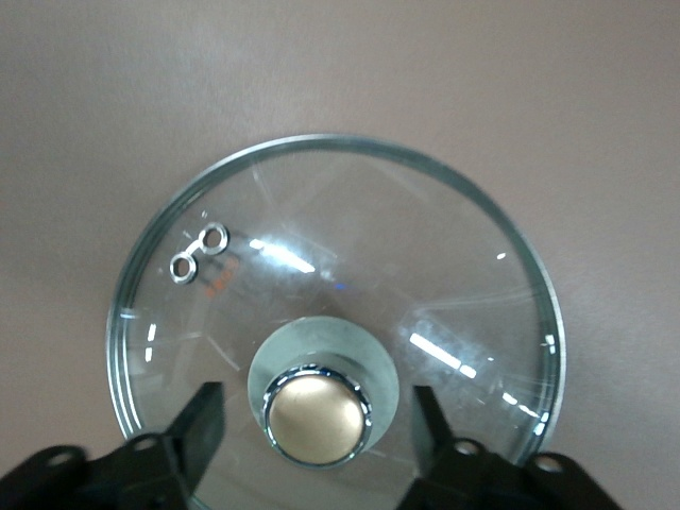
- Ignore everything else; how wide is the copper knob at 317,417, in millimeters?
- around 42 millimeters
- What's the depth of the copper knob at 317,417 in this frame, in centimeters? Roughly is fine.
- around 16 centimeters
